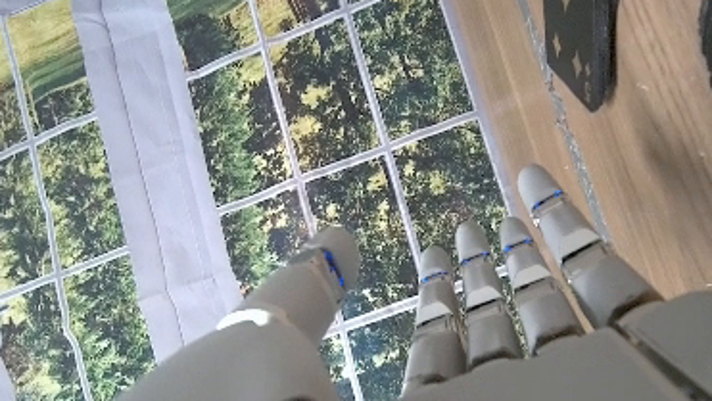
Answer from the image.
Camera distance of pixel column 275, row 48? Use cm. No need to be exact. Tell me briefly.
Relative to the camera, pixel column 275, row 48 sits at a depth of 71 centimeters.

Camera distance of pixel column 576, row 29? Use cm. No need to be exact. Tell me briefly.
Relative to the camera, pixel column 576, row 29 sits at a depth of 20 centimeters.

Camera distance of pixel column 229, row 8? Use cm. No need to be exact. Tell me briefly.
Relative to the camera, pixel column 229, row 8 sits at a depth of 75 centimeters.

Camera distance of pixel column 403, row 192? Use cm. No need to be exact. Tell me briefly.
Relative to the camera, pixel column 403, row 192 sits at a depth of 60 centimeters.

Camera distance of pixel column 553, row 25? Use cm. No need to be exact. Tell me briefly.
Relative to the camera, pixel column 553, row 25 sits at a depth of 23 centimeters.

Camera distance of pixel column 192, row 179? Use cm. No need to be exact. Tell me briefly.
Relative to the camera, pixel column 192, row 179 sits at a depth of 71 centimeters.

